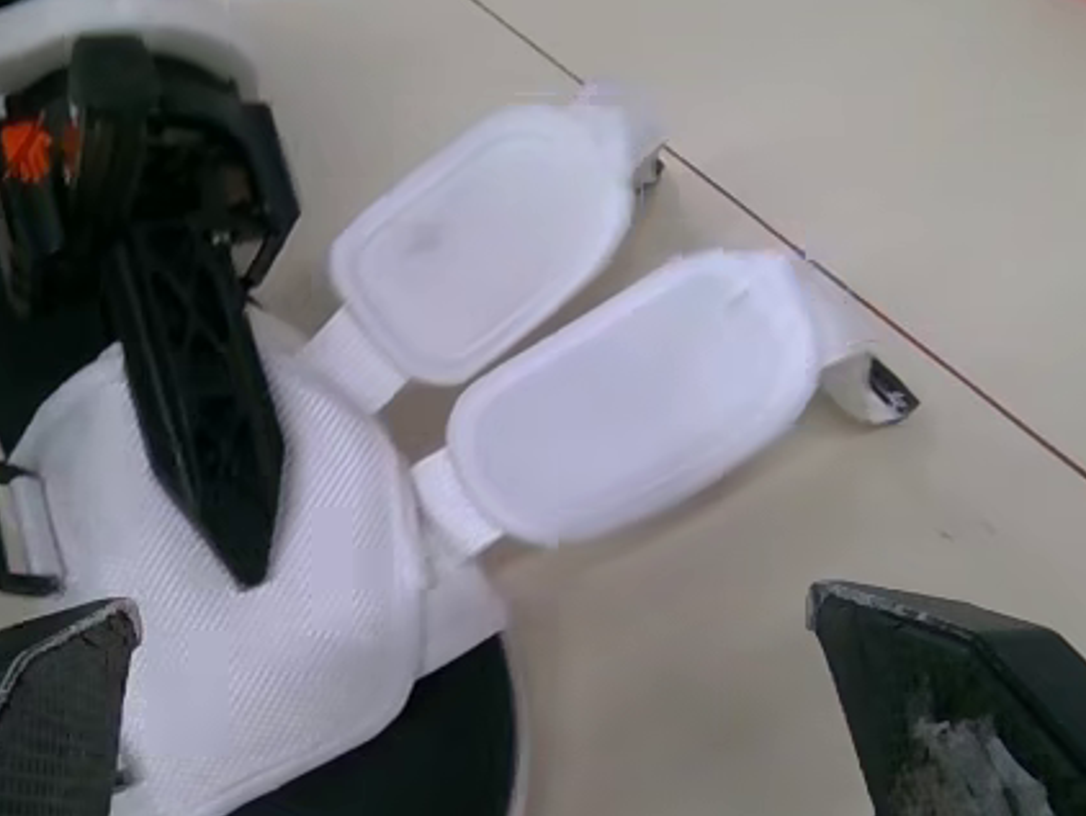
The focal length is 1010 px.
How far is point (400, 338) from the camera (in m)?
0.230
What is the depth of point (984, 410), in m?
0.289
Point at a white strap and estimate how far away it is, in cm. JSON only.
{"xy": [346, 356], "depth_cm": 23.4}
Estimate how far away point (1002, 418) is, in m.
0.287
